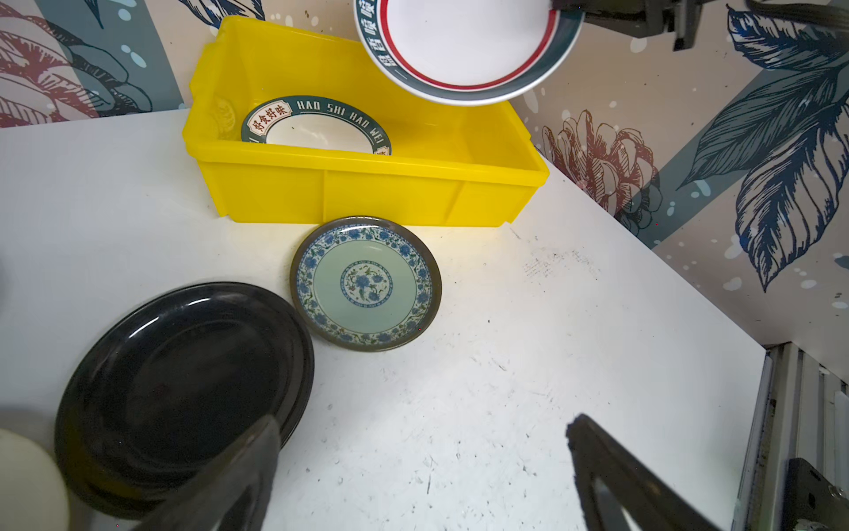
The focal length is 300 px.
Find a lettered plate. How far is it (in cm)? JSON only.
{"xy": [316, 122], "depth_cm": 41.4}
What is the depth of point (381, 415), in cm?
25.0
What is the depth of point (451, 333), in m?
0.312
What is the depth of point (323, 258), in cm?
31.5
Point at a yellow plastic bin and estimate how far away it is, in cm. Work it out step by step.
Position in the image: (464, 170)
Endpoints: (191, 108), (542, 184)
Span in the image = √((542 - 191)² + (184 - 108)²) = 359 px
Real span ≈ 35.6 cm
Depth = focal length · real span / span in the image = 300 · 35.6 / 359 = 29.7 cm
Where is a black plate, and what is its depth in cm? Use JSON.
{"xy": [204, 362], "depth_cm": 23.4}
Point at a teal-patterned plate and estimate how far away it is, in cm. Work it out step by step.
Position in the image: (364, 279)
Endpoints: (290, 283), (441, 283)
Span in the image = 441 - 290 = 151 px
Real span ≈ 15.1 cm
Depth = focal length · real span / span in the image = 300 · 15.1 / 151 = 30.0 cm
